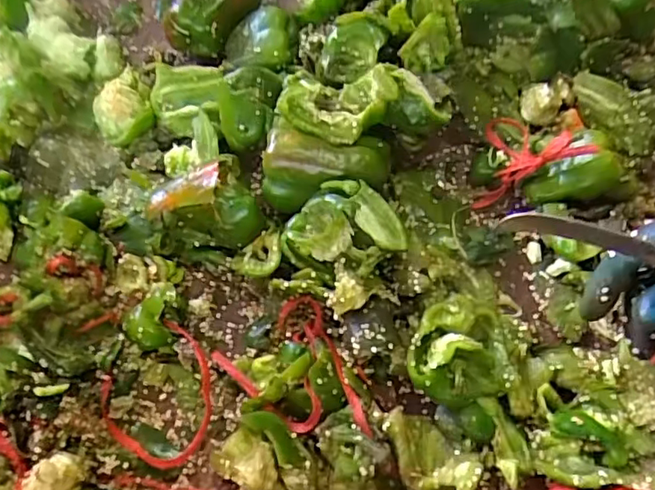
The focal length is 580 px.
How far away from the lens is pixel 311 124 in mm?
520

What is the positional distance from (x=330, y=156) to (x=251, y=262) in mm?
117

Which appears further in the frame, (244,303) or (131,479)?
(244,303)

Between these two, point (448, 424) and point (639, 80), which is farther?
point (639, 80)

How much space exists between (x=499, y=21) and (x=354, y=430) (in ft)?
1.332

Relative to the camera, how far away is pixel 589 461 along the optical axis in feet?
1.479

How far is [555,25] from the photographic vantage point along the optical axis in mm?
546

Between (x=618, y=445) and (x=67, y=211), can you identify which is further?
(x=67, y=211)

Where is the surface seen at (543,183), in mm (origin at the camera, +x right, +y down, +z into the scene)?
(199, -57, 531)

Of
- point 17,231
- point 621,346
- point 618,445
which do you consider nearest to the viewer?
point 618,445

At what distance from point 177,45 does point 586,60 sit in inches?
16.85

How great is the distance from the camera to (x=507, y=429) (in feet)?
1.553

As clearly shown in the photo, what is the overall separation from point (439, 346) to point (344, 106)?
23.1 cm

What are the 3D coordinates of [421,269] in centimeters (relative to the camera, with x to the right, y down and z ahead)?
(8.2, 2.1, 50.5)

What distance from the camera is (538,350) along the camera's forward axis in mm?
502

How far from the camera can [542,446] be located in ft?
1.517

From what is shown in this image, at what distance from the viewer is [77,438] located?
47.3 cm

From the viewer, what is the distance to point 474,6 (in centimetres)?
55.9

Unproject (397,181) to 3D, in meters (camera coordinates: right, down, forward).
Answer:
(0.068, -0.062, 0.563)

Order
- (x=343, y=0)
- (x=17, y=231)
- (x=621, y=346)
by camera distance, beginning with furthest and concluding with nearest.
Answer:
(x=343, y=0)
(x=17, y=231)
(x=621, y=346)

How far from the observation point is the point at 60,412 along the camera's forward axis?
0.474 m

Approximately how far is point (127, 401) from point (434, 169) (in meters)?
0.360

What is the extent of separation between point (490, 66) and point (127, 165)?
0.383 meters
